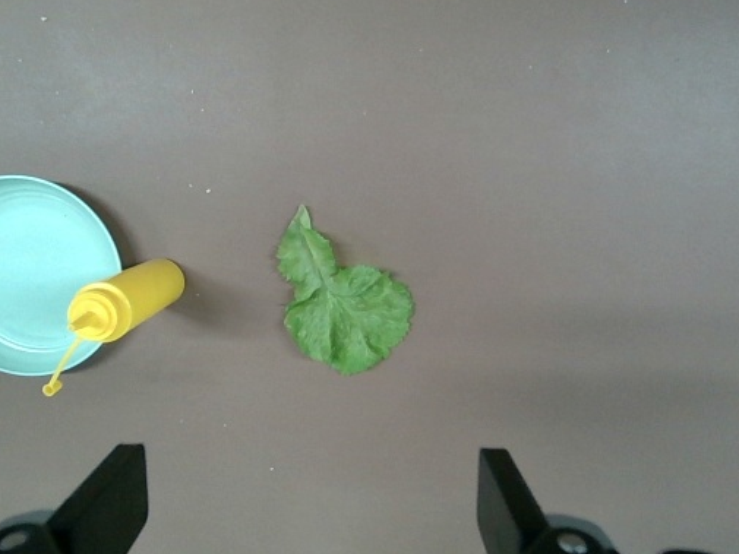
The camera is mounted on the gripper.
Q: Moving the green lettuce leaf toward the yellow squeeze bottle: is that a move to the left or to the right in this view?
A: Left.
Q: In the direction the gripper is pointing, would moving 20 cm take the fingertips beyond the green lettuce leaf? Reply YES or NO.
A: NO.
